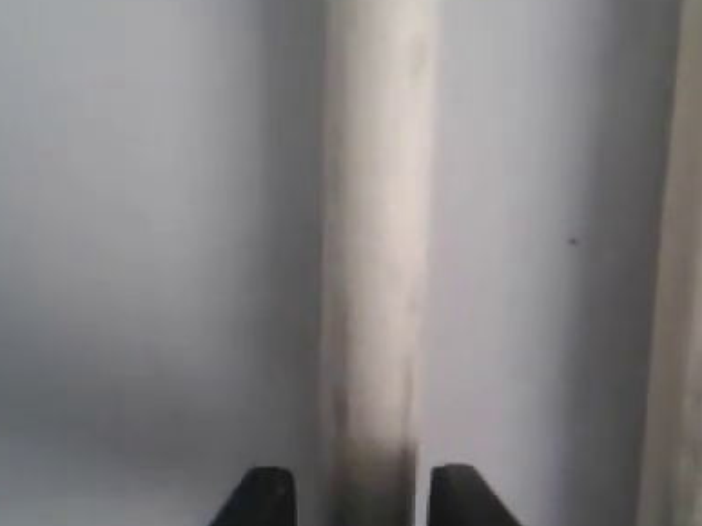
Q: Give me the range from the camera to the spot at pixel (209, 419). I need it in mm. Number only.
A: 142
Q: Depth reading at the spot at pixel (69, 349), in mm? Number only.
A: 144
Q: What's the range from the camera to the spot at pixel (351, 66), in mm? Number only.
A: 119
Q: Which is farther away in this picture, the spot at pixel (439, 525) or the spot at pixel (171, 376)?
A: spot at pixel (171, 376)
